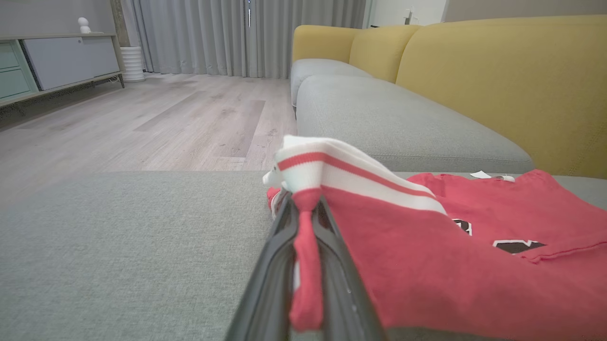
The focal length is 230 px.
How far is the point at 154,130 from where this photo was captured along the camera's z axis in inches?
55.33

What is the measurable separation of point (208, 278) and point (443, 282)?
6.08 inches

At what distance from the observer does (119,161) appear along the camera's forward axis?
1.06 meters

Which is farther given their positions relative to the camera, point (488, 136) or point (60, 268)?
point (488, 136)

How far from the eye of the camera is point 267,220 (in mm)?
233

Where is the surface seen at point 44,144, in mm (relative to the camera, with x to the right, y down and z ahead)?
(-1378, -194, 1167)

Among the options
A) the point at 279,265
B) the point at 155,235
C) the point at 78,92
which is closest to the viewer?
the point at 279,265

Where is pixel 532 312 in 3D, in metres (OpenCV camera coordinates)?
(0.126, 0.072, 0.119)

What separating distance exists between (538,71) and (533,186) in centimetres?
53.1

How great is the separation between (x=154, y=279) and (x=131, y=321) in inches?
1.25

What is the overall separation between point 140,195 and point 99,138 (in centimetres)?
140.5

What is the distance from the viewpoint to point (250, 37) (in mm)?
3101

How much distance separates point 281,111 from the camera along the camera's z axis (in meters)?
1.93

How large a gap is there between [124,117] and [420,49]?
1.92 m

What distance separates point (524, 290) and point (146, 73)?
4125 millimetres

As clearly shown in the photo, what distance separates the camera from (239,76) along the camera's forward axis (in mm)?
3335

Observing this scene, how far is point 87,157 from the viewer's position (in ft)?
3.51

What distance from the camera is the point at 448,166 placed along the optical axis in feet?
1.69

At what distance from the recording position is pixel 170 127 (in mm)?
1464

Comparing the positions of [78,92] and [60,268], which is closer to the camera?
[60,268]

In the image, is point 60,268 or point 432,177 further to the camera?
point 432,177

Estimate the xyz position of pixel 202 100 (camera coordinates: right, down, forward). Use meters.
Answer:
(-0.897, -0.716, 2.061)

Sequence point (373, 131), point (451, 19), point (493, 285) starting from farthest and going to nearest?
point (451, 19) → point (373, 131) → point (493, 285)
